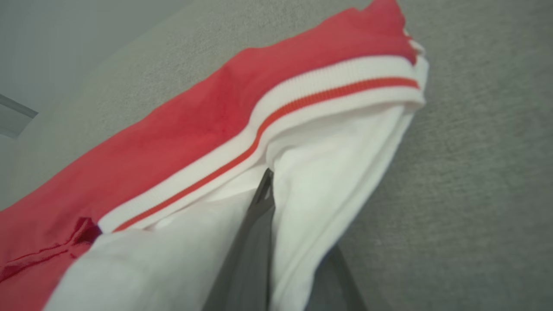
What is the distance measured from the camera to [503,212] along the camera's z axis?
0.066m

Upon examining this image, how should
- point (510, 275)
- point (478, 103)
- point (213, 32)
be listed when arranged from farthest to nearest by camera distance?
1. point (213, 32)
2. point (478, 103)
3. point (510, 275)

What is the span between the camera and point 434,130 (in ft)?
0.274

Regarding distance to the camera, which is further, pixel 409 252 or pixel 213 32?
pixel 213 32

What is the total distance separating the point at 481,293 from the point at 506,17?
0.116 metres

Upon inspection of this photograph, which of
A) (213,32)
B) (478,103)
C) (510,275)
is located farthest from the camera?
(213,32)

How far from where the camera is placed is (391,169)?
0.084m

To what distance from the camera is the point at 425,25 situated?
10.4 centimetres

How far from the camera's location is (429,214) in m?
0.074

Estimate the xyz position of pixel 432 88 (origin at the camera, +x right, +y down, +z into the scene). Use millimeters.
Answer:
(67, -28, 90)

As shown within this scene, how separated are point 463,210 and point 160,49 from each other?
0.911ft

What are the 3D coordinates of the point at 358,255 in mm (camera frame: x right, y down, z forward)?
(30, 37, 78)

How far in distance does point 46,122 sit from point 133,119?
0.906ft

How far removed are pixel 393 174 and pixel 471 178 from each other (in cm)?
2.5

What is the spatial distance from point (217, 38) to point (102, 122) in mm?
143

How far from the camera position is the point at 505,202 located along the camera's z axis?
0.220 ft

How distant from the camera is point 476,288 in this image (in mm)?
63

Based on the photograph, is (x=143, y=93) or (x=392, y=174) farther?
(x=143, y=93)

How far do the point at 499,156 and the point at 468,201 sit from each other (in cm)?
2.0

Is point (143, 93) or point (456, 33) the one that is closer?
point (456, 33)

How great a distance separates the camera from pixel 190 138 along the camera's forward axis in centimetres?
12.6

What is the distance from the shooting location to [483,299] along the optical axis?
0.200 ft

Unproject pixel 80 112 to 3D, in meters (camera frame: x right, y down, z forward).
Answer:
(-0.241, -0.051, 0.255)
